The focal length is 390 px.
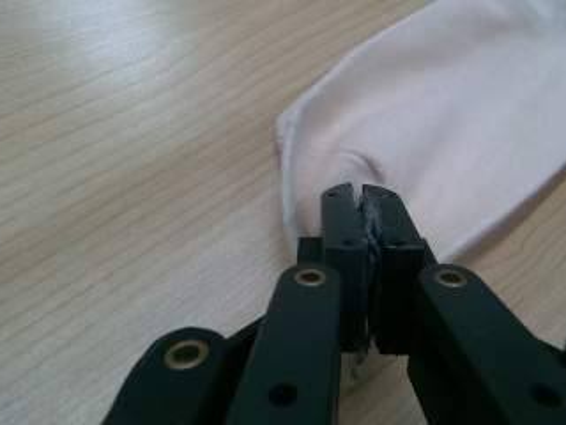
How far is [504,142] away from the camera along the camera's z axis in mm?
125

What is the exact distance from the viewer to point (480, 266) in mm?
107

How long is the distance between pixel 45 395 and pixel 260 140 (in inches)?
3.55

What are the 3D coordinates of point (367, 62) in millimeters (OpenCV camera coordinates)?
(28, -50, 127)

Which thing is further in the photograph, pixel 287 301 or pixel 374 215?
pixel 374 215

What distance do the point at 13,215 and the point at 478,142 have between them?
144mm

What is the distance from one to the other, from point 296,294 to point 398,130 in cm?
7.3

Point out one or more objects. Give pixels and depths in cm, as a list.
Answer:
- sock [474,114]: 13.1 cm

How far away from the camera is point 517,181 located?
0.12m

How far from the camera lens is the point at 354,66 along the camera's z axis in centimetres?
12.5

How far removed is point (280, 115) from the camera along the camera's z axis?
13.6cm

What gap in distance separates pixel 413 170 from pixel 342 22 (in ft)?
0.29

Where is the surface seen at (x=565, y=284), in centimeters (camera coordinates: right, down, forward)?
(8.7, 2.2, 11.0)

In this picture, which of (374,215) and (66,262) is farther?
(66,262)

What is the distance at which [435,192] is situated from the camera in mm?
110

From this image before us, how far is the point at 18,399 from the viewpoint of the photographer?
93 mm

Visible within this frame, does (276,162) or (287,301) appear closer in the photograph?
(287,301)

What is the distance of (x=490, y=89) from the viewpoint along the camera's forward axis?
0.460 feet
